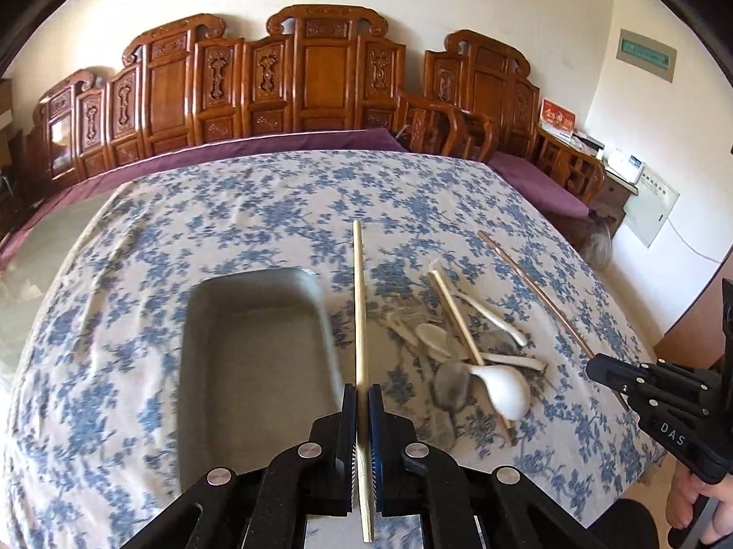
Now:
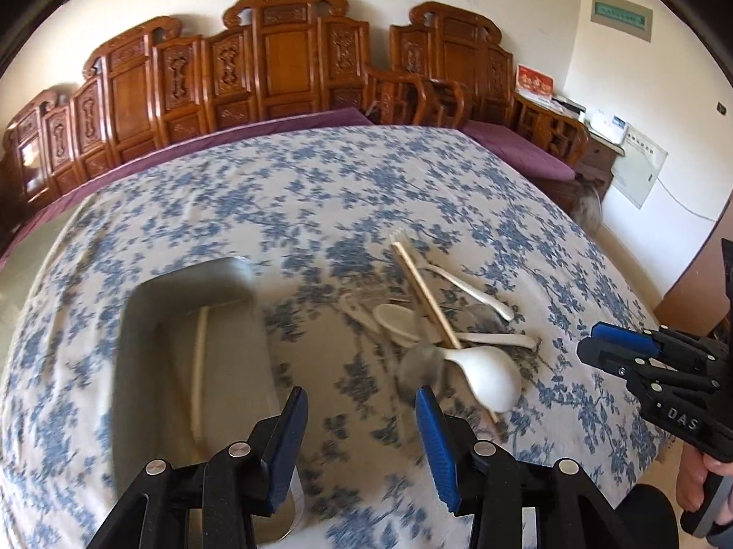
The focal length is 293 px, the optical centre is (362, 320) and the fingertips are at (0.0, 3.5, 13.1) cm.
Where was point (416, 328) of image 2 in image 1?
[448, 346]
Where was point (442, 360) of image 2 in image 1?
[468, 374]
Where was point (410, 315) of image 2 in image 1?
[443, 335]
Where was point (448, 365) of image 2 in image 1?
[473, 379]
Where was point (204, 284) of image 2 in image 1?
[266, 289]
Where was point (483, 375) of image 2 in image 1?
[500, 389]
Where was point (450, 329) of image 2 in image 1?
[476, 349]
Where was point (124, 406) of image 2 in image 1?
[185, 398]
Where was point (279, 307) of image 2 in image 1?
[331, 317]
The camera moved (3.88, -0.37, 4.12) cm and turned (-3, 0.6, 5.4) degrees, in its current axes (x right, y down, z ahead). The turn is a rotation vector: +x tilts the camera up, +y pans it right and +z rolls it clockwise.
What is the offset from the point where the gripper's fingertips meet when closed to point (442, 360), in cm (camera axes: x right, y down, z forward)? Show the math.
Same point in image 1: (468, 374)
Lens distortion: too large to triangulate
Depth by eye ≈ 22.3 cm
Right of the camera = (x - centre x) * depth / focal length = (442 - 362) * 22.3 / 293 = 6.1 cm
Down from the camera = (y - centre y) * depth / focal length = (360 - 320) * 22.3 / 293 = 3.0 cm
From the fingertips = (right, down, depth) - fingertips = (6.1, 3.0, 22.3) - (0.0, 3.5, 13.1) = (6.1, -0.5, 9.2) cm
Would closing now pinch that exact spot? no
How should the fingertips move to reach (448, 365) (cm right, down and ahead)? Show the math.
Same point in image 1: (473, 379)
Lens distortion: too large to triangulate
Depth by eye ≈ 23.4 cm
Right of the camera ≈ 7.1 cm
Down from the camera ≈ 3.7 cm
From the fingertips = (right, down, depth) - fingertips = (7.1, 3.7, 23.4) - (0.0, 3.5, 13.1) = (7.1, 0.2, 10.3) cm
Would closing now pinch that exact spot? no
